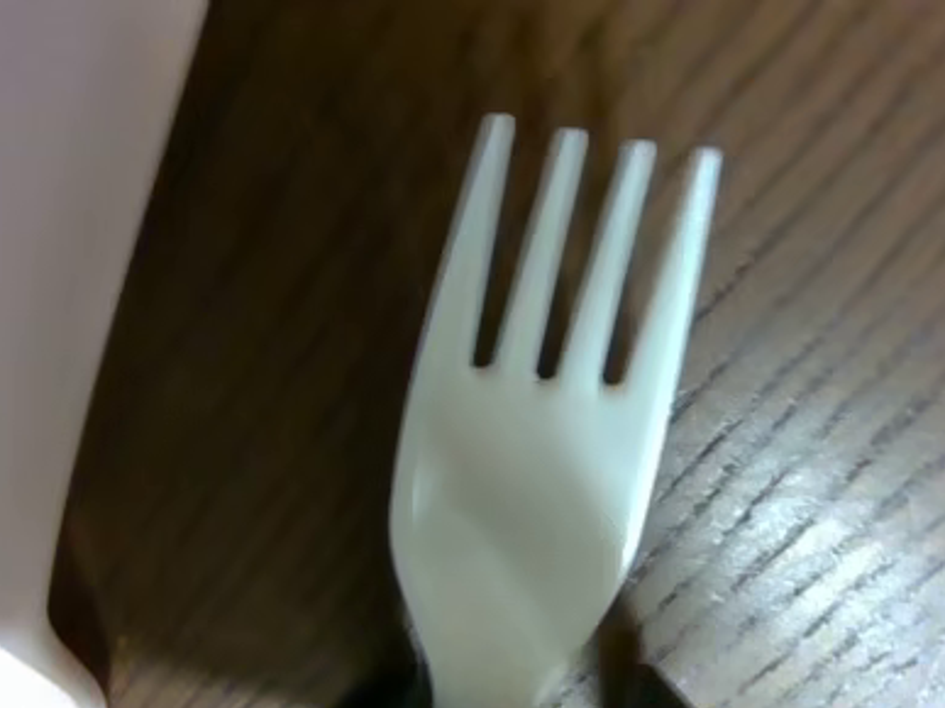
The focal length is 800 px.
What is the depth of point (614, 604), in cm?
9.2
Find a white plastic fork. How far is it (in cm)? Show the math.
Pixel: (528, 455)
Edge pixels: (397, 475), (639, 531)
Size in pixels = sqrt((639 - 397)^2 + (531 - 475)^2) = 248 px
Real size ≈ 2.6 cm
Depth = focal length * real size / size in pixels = 800 * 2.6 / 248 = 8.4 cm
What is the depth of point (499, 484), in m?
0.080
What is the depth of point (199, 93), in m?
0.068
